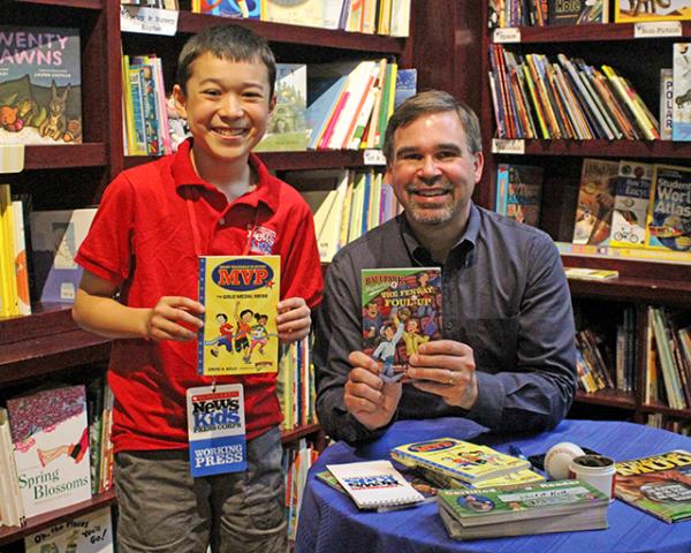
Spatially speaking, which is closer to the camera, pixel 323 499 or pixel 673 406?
pixel 323 499

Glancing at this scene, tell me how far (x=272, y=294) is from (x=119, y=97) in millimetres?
961

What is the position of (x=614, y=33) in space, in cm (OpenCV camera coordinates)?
(98, -88, 352)

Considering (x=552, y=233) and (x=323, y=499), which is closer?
(x=323, y=499)

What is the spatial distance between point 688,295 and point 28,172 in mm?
2192

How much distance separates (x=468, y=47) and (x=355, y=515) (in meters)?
2.58

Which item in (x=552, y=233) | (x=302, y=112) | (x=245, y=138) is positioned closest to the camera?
(x=245, y=138)

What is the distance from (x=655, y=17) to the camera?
11.3 feet

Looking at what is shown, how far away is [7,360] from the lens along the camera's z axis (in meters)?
2.33

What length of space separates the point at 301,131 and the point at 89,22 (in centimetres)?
87

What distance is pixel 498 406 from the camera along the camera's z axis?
1.98 meters

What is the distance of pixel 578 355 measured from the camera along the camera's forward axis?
12.1 ft

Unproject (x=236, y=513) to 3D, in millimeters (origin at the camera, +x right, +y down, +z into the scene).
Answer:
(-232, 504, 2059)

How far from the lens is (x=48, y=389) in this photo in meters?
2.54

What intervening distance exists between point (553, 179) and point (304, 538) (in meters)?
2.61

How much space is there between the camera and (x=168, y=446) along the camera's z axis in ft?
6.53

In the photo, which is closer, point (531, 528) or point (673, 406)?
point (531, 528)

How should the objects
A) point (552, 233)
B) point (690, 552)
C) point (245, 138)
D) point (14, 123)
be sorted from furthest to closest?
point (552, 233) > point (14, 123) > point (245, 138) > point (690, 552)

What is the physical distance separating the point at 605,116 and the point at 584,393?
1.03 meters

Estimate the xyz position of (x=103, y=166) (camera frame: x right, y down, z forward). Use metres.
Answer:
(-0.66, -0.30, 2.64)

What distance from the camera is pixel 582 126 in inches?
143

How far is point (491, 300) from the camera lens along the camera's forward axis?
2.21 meters

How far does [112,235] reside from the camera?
1.98 m
